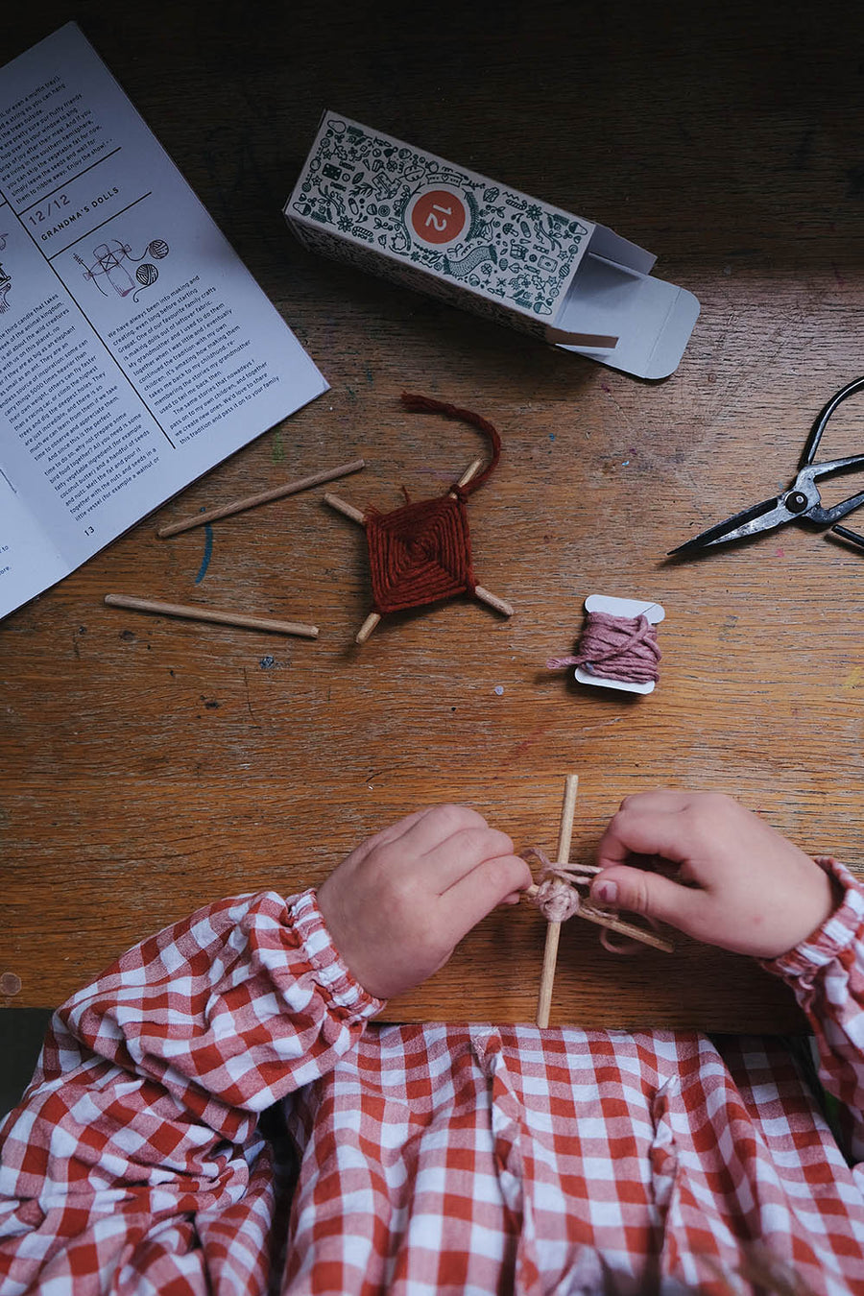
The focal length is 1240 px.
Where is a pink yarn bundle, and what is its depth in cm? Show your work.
Location: (615, 650)
Edge pixels: (551, 658), (660, 651)
Span in pixels = √((660 - 551)² + (658 - 651)²) = 109 px
Actual span ≈ 4.3 cm
Depth = focal length · actual span / span in pixels = 1240 · 4.3 / 109 = 48.9 cm
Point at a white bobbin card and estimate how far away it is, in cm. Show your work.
Location: (619, 612)
Edge pixels: (611, 687), (627, 599)
Span in pixels = √((627 - 611)² + (687 - 599)²) = 89 px
Actual span ≈ 3.7 cm
Depth = focal length · actual span / span in pixels = 1240 · 3.7 / 89 = 51.6 cm
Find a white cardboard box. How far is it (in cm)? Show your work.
Location: (486, 248)
Edge pixels: (303, 166), (688, 337)
Span in pixels = √((688 - 303)² + (337 - 166)²) = 421 px
Actual span ≈ 17.0 cm
Depth = focal length · actual span / span in pixels = 1240 · 17.0 / 421 = 50.1 cm
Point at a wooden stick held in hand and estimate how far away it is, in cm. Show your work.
Location: (556, 926)
Edge pixels: (540, 1025), (571, 774)
Span in pixels = √((571 - 540)² + (1025 - 774)²) = 253 px
Actual span ≈ 9.6 cm
Depth = focal length · actual span / span in pixels = 1240 · 9.6 / 253 = 47.1 cm
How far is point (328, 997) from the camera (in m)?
0.464
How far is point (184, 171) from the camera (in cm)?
53.2
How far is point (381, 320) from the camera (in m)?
0.530
